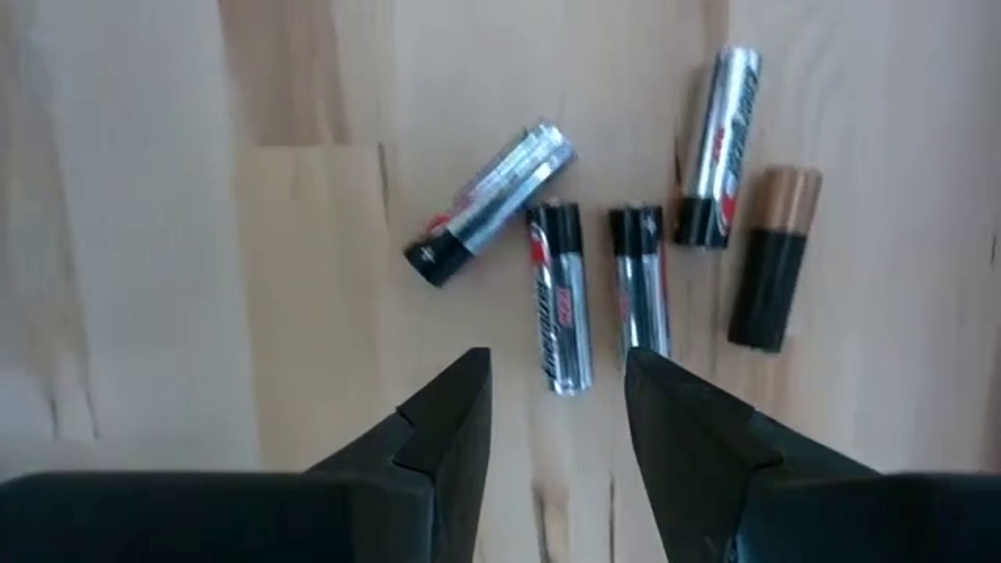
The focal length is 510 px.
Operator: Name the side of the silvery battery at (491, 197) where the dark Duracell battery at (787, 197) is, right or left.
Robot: Right.
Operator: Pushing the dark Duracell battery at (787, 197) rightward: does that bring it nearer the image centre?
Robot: No.
